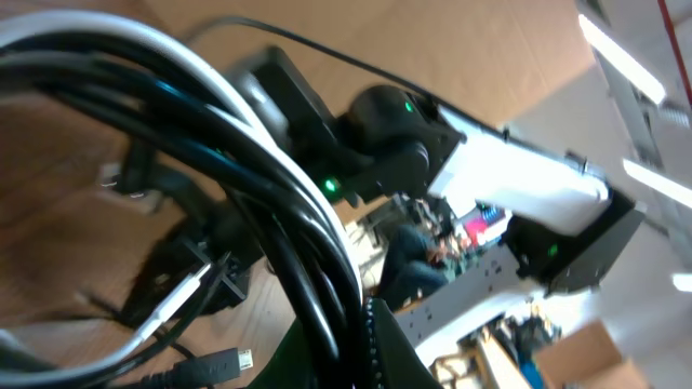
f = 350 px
| greater camera distance (the point at x=544, y=197, the point at x=64, y=134) | point at x=64, y=134 |
| deeper object, the point at x=663, y=18 vs the point at x=675, y=332 | point at x=675, y=332 |
| the point at x=664, y=245 to the point at x=443, y=289 depth separation (inches) | 128.2 |
| estimated depth of the point at x=264, y=275 (inches) | 23.6 |
| Distance (the point at x=443, y=289, the point at x=64, y=134) (inches) | 19.6 |
